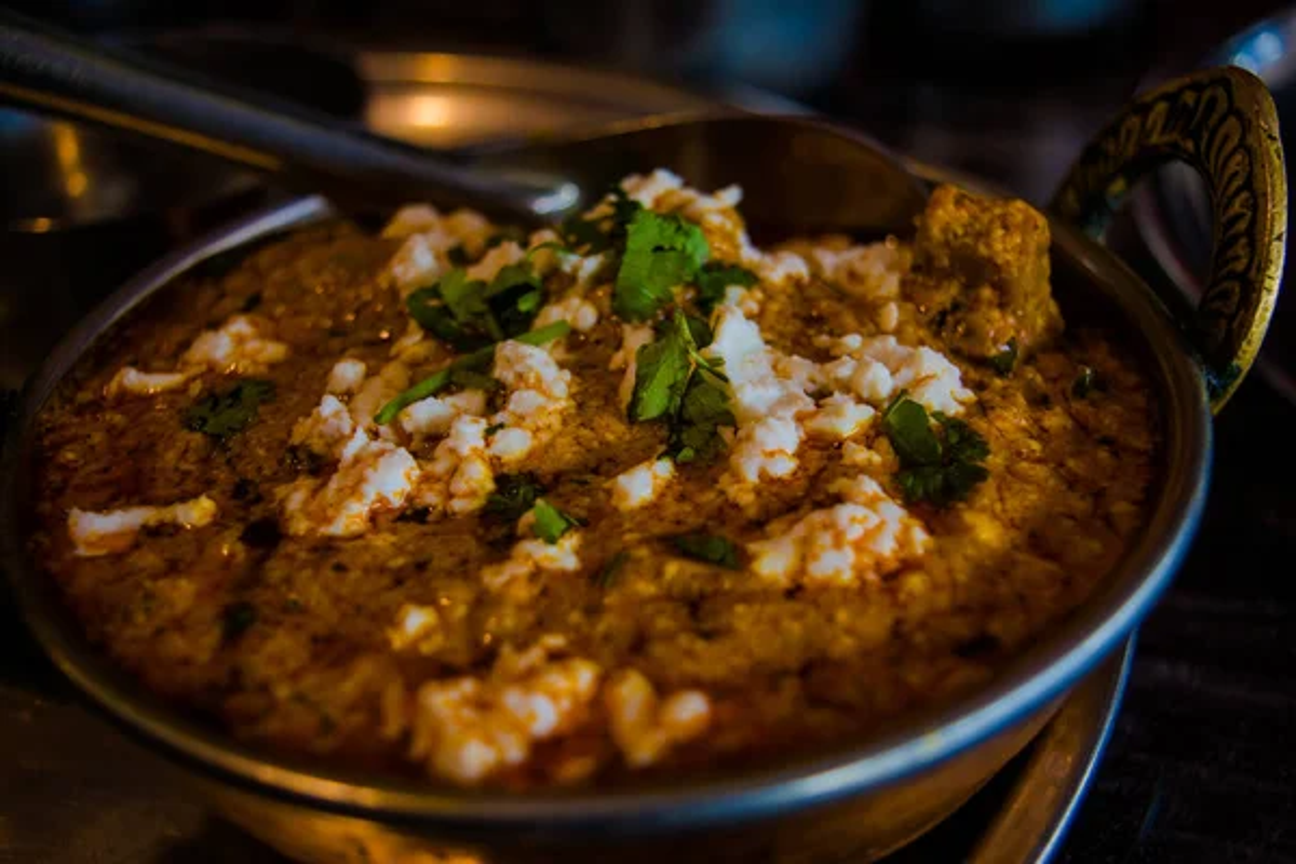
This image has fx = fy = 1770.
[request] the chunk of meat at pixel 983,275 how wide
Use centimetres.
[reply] about 2.1 centimetres
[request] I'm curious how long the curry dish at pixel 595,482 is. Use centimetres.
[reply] about 14.5 centimetres
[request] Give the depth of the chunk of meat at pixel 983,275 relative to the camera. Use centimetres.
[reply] about 25.2 centimetres
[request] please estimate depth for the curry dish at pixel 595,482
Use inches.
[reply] about 9.1 inches
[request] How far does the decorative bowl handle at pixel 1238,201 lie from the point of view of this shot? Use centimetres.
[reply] about 23.5 centimetres
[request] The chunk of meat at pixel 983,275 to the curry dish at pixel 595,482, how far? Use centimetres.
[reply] about 6.5 centimetres
